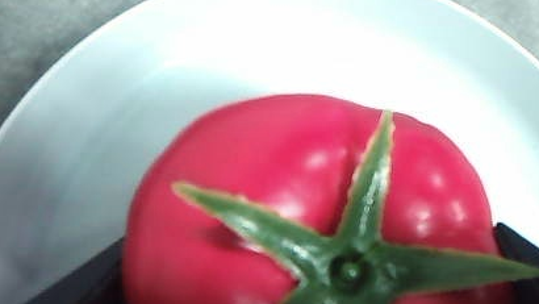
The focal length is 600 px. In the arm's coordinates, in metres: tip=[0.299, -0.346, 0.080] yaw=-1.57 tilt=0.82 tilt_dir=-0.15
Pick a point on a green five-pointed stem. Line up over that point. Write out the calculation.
Green five-pointed stem: pixel (347, 270)
Where the gripper would land: (326, 244)
Error right in the image ≈ 0.000 m
Error up in the image ≈ -0.009 m
Image right, in the arm's axes = (cos(yaw), sin(yaw)) = (cos(-1.57), sin(-1.57)) = (0.001, -1.000)
Image up, in the arm's axes = (-sin(yaw), cos(yaw)) = (1.000, 0.001)
Move = error right × image right + error up × image up = 0.000 × (0.001, -1.000) + (-0.009) × (1.000, 0.001) = (-0.009, 0.000) m
Goal = tip + move = (0.299, -0.346) + (-0.009, 0.000) = (0.290, -0.346) m
Length of the move = √((-0.009)² + 0.000²) = 0.009 m
Already lined up (within 0.02 m)? 0.009 < 0.02, so yes
